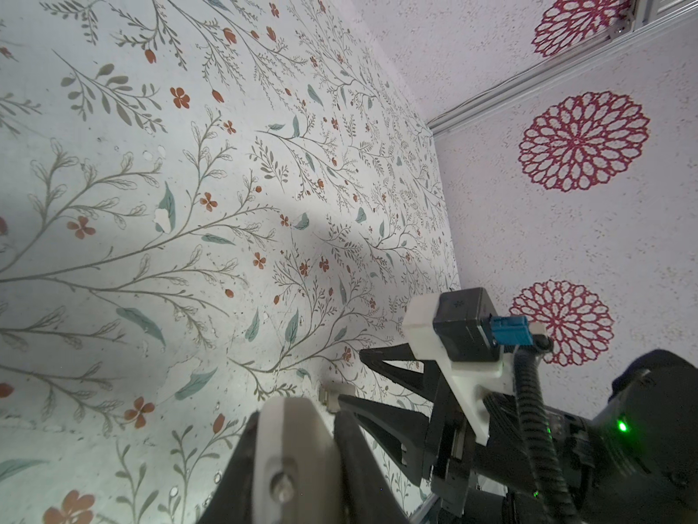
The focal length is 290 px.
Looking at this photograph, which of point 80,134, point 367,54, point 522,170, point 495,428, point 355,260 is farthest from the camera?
point 522,170

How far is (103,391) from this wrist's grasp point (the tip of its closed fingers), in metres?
0.12

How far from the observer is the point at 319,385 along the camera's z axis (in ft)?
0.93

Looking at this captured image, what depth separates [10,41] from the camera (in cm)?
12.9

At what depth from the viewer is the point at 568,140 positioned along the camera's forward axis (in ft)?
2.45

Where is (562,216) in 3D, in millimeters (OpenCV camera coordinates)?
(464, -95, 738)

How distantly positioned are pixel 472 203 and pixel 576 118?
10.00 inches

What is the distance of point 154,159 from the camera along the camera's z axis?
0.607 feet

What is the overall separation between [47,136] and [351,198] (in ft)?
1.05

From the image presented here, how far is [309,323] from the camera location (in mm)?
287

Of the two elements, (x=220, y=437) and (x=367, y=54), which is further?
(x=367, y=54)

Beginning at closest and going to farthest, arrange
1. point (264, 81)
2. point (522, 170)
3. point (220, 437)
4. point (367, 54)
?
point (220, 437), point (264, 81), point (367, 54), point (522, 170)

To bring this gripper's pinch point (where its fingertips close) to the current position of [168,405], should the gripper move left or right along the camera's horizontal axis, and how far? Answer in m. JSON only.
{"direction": "left", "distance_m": 0.094}

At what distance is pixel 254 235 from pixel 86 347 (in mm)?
141

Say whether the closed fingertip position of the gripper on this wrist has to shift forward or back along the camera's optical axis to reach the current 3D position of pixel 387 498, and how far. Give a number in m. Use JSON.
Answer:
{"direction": "back", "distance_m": 0.032}

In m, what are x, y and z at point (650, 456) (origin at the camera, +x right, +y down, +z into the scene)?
(0.126, 0.077, 0.150)

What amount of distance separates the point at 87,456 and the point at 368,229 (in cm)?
36.5

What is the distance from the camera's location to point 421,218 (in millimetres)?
636

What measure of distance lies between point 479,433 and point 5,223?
29.5 centimetres

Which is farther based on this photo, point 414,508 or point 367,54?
point 367,54

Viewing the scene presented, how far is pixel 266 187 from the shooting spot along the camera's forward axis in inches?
10.68

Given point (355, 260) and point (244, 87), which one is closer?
point (244, 87)

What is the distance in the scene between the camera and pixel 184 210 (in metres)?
0.20

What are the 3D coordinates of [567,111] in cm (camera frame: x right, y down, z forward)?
(48.6, -31.9, 75.5)

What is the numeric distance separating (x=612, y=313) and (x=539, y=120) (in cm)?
43.0

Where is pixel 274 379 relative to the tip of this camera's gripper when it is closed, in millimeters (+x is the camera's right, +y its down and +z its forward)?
(-47, 41, 145)

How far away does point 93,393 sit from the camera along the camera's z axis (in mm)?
135
